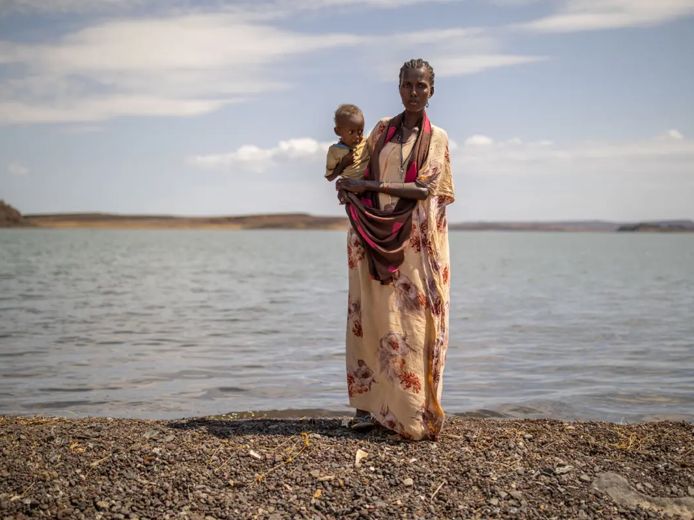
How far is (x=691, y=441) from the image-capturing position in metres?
5.54

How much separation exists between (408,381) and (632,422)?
3.56m

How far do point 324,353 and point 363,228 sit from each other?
21.4 feet

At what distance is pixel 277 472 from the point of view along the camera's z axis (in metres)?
4.70

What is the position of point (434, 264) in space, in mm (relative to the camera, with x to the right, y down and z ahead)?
(657, 36, 5410)

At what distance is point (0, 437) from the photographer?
17.4 feet

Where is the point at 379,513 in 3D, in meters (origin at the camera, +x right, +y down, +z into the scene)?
(0.19, 1.48, 4.20)

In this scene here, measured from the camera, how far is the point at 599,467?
15.9 ft

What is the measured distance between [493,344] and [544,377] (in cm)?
279

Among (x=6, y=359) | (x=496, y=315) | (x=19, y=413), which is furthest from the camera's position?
(x=496, y=315)

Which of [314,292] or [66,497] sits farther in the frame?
[314,292]

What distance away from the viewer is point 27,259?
42.2 m

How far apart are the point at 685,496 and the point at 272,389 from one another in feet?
18.1

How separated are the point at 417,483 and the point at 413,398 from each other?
0.84 metres

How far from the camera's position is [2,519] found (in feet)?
13.4

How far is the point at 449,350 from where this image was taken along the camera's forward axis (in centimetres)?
1189

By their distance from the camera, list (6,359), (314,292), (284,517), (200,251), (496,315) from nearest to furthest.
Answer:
(284,517) → (6,359) → (496,315) → (314,292) → (200,251)

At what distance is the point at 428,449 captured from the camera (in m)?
5.11

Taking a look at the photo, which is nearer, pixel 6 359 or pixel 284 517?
pixel 284 517

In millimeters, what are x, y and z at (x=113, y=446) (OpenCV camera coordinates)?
(-1612, 1293, 5046)

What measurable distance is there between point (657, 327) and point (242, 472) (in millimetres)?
12724

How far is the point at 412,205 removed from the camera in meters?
5.38

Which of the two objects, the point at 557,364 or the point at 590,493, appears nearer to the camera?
the point at 590,493
